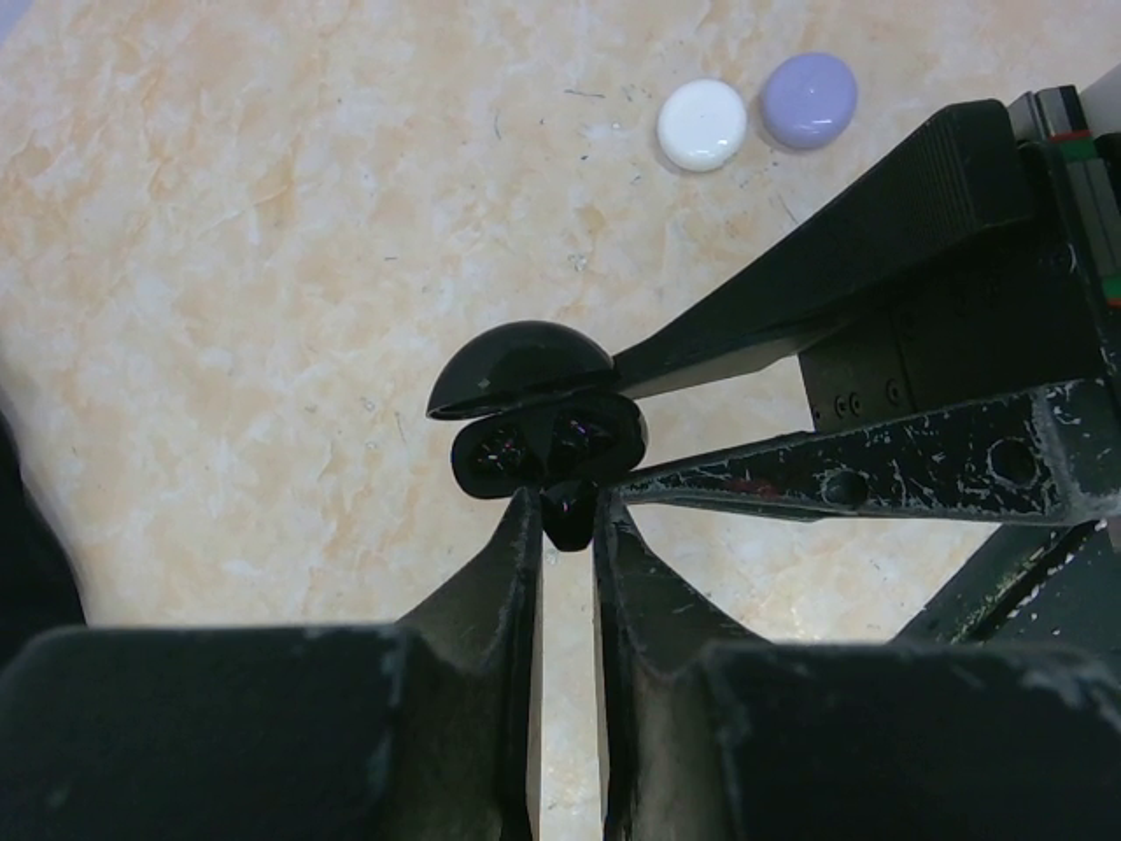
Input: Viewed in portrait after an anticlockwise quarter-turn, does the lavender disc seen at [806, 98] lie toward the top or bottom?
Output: top
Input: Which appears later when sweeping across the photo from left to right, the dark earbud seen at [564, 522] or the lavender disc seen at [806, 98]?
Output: the lavender disc
